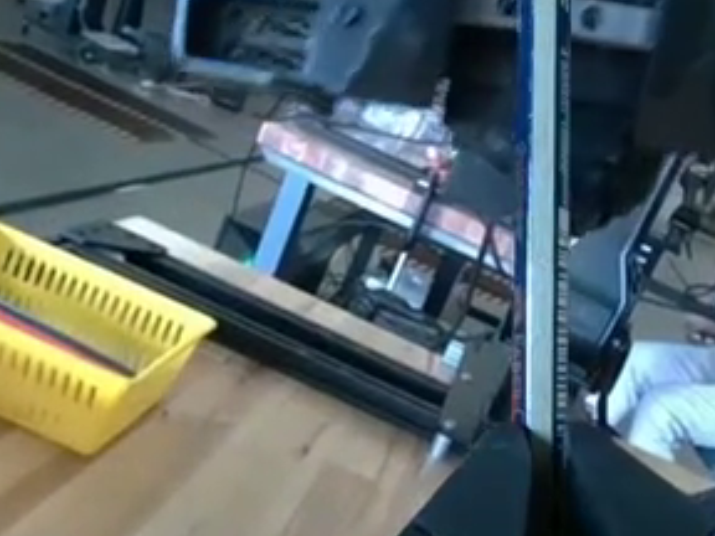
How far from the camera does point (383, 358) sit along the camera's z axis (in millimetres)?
671

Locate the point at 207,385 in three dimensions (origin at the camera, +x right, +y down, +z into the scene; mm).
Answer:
(-99, 80, 560)

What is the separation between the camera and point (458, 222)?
5.167 ft

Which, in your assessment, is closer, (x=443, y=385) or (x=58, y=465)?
(x=58, y=465)

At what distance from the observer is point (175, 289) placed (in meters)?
0.664

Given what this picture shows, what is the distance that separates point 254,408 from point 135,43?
556.8 centimetres

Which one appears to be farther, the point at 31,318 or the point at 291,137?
the point at 291,137

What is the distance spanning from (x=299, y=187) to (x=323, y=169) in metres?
0.061

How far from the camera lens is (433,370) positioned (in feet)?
2.248

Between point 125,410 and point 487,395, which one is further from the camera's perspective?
point 487,395

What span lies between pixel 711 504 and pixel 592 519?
576mm

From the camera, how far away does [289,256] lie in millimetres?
1715

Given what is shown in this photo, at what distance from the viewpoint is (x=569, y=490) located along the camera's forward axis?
0.083m

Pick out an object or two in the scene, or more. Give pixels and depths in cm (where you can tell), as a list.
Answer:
- thin dark stick [532,246]
- table [299,470]: 50.1 cm

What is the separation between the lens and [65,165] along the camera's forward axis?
3714 millimetres

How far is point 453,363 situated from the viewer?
72.7 centimetres

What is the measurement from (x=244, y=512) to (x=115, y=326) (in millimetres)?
155

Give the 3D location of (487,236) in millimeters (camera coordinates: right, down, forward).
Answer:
(256, -60, 1554)
